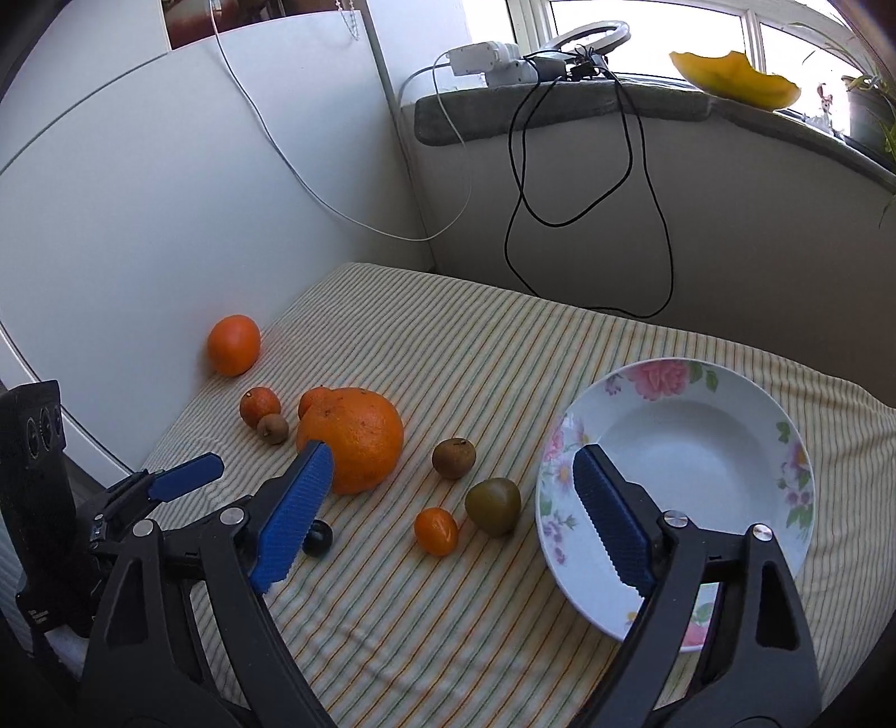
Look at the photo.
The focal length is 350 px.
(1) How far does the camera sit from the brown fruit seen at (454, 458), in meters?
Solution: 0.199 m
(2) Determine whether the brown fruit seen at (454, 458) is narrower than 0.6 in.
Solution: No
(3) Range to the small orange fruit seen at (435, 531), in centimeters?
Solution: 16.9 cm
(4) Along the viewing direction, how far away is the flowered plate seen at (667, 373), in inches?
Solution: 7.5 in
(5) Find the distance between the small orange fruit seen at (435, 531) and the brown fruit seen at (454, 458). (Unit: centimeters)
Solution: 4.6 cm
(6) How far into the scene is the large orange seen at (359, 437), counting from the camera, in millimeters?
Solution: 191 mm
